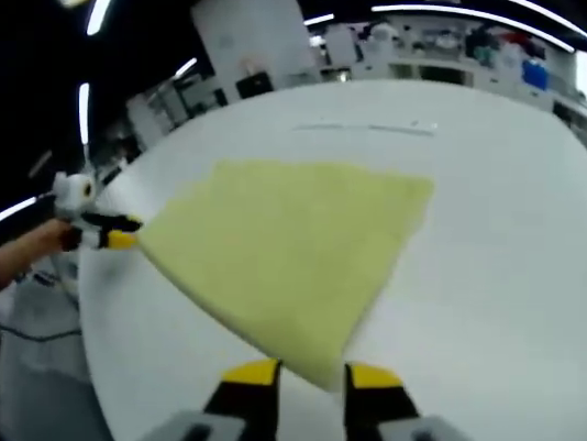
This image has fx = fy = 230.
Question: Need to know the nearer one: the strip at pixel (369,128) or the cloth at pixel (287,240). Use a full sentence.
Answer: Checking the strip at pixel (369,128) against the cloth at pixel (287,240), the one with less depth is the cloth.

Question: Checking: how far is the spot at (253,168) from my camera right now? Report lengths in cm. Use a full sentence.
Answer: In camera coordinates, the spot at (253,168) has a depth of 36.9 centimeters.

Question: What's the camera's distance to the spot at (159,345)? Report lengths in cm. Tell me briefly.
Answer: The spot at (159,345) sits 16.6 centimeters from the camera.

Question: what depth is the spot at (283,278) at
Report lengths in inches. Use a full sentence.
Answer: In camera coordinates, the spot at (283,278) has a depth of 7.2 inches.

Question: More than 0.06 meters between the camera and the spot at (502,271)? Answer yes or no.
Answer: Yes

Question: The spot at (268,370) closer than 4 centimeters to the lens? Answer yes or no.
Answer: No

